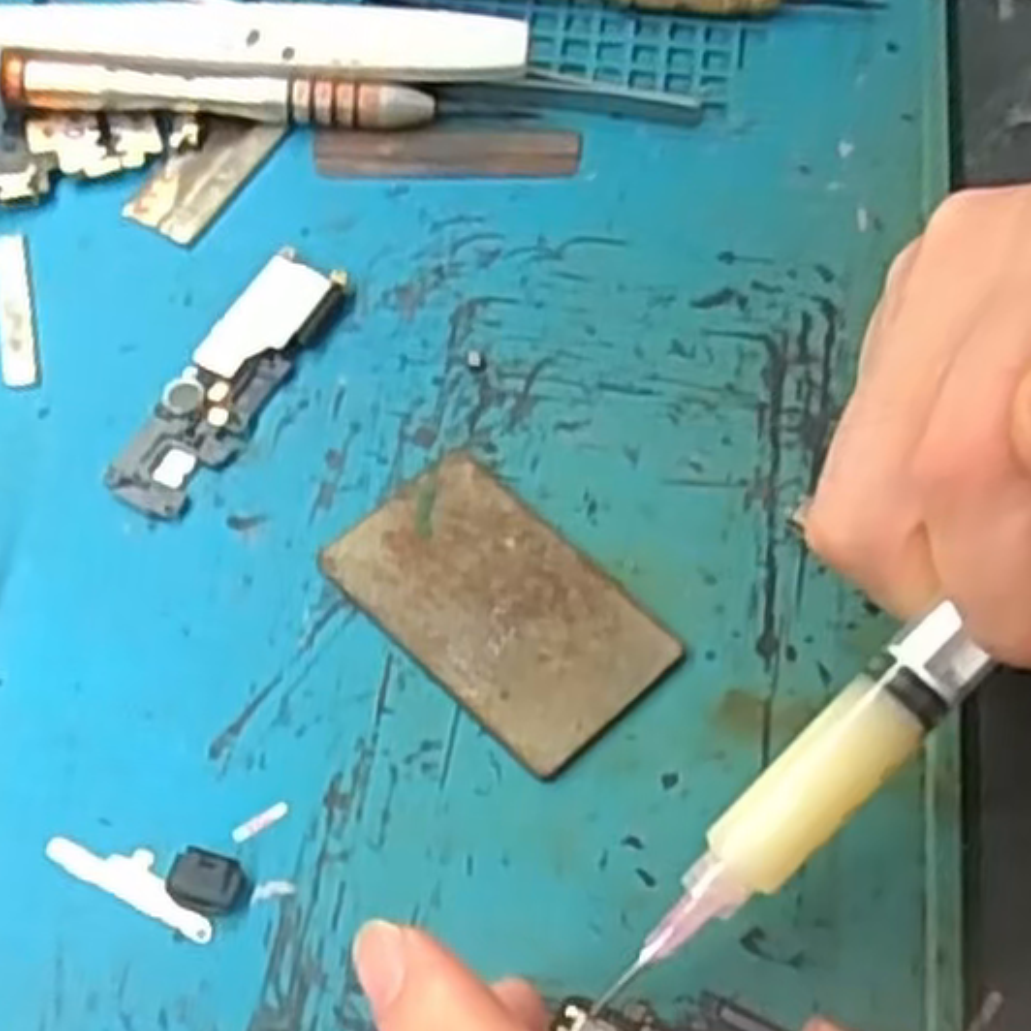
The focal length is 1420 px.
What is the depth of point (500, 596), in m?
0.257
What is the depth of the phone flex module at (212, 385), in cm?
28.0
